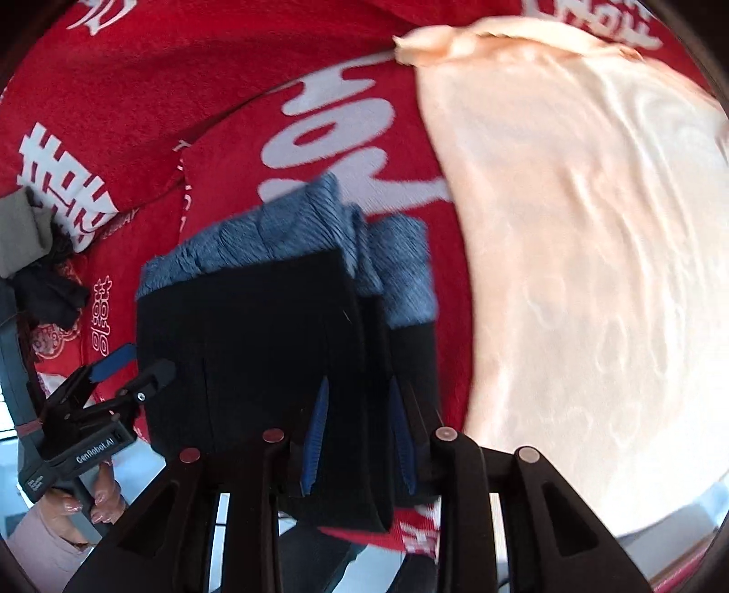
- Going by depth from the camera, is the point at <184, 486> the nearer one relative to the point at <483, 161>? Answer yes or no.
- Yes.
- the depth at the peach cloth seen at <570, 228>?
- 14.0cm.
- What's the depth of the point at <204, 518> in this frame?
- 5.2cm.
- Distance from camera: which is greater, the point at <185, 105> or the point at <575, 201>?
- The point at <185, 105>.
